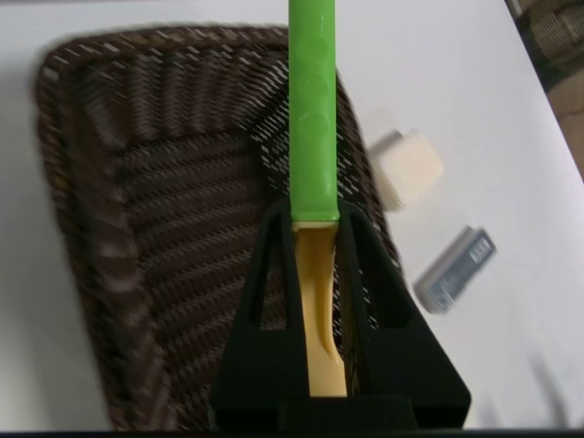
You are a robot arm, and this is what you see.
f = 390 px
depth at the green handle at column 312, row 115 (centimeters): 11.7
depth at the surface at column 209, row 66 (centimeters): 28.7
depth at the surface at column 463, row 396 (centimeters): 6.8
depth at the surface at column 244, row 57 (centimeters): 29.4
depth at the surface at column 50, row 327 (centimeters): 27.0
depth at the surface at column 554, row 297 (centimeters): 56.9
